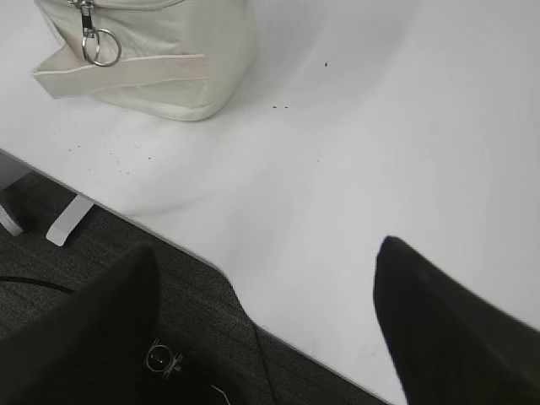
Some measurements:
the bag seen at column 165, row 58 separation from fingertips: 25.3 centimetres
